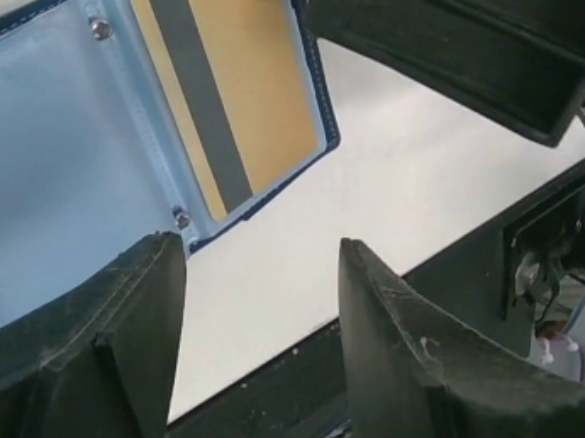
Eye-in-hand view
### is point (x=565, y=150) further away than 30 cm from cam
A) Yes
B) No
A

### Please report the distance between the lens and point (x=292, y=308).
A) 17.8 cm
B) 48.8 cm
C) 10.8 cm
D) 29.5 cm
D

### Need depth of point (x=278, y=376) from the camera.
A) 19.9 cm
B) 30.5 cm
B

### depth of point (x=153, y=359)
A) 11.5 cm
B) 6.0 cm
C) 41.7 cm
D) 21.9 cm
A

